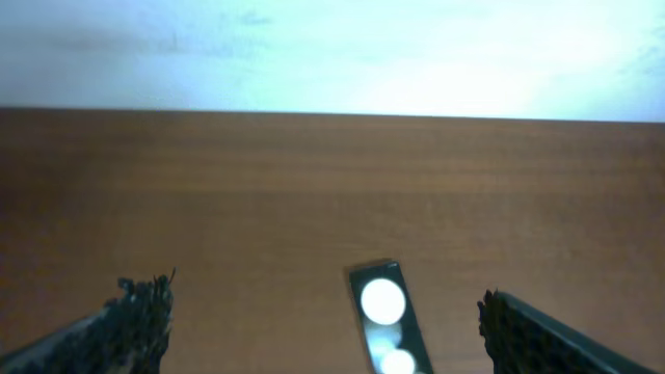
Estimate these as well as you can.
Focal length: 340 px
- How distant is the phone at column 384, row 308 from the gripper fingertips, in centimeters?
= 35.7
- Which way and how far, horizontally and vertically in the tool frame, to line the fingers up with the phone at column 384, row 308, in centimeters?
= right by 6.6 / down by 25.1
